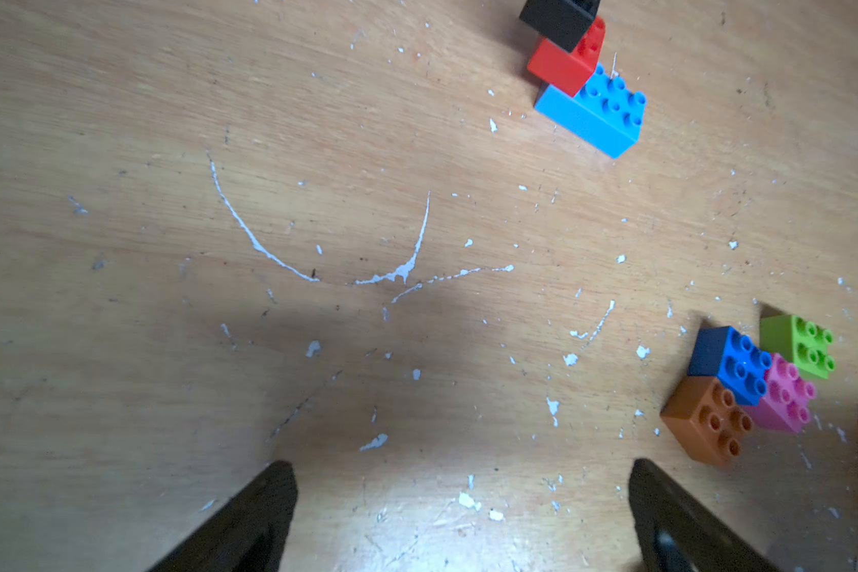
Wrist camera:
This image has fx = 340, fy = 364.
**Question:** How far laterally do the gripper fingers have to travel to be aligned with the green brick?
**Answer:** 8.7in to the right.

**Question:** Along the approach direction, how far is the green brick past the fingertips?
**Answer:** 4.5in.

